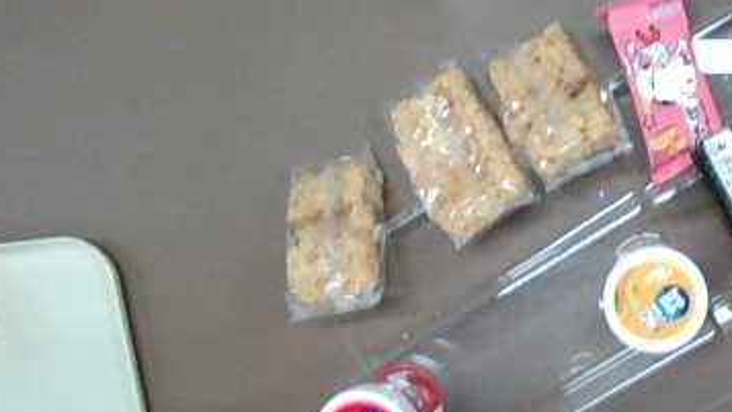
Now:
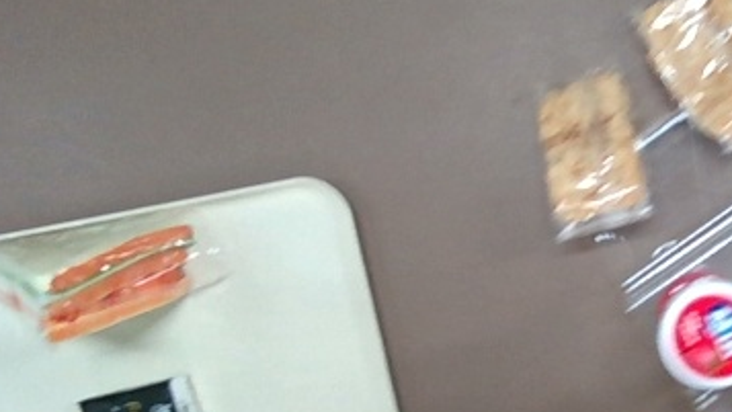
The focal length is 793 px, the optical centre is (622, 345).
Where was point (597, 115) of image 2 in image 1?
[339, 203]
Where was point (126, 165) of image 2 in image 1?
out of view
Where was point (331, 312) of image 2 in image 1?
[95, 366]
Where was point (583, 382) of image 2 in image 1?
out of view
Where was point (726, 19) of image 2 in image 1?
[463, 121]
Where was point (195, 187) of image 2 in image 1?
out of view
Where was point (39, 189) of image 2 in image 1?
out of view
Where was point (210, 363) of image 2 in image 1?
out of view
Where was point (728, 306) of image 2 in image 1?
out of view
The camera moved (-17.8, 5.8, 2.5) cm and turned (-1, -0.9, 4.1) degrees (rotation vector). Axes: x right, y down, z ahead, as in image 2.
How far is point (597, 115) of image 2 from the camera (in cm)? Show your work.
Same point in image 1: (339, 203)
Lens distortion: small
Corrected for the turn = (339, 203) rotated by (1, 0.9, -4.1) degrees = (342, 210)
Shift in x = 342 − 597 = -255 px
Pixels from centre = 342 − 622 = -280 px
Depth = (focal length × move right − pixels from centre × move ahead) ÷ shift = (793 × (-17.8) − (-280) × 2.5) ÷ (-255) = (-14115.4 − (-700)) ÷ (-255) = -13415.4 ÷ (-255) = 52.6 cm
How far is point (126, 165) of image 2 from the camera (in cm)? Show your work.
Same point in image 1: out of view, so can't triangulate
Estimated depth ≈ 56.9 cm
